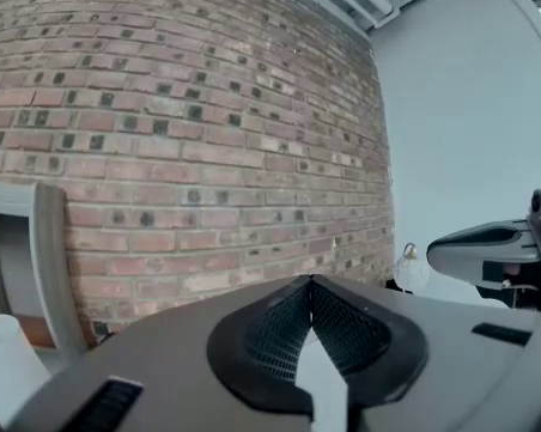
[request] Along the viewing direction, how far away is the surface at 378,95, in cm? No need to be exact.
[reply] 86 cm
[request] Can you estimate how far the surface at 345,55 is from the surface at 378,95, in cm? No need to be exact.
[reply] 34 cm
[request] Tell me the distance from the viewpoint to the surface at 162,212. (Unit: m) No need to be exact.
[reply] 0.44 m
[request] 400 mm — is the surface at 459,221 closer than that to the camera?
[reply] no
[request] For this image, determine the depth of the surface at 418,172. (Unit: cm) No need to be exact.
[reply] 75 cm
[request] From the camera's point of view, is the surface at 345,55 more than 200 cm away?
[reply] no
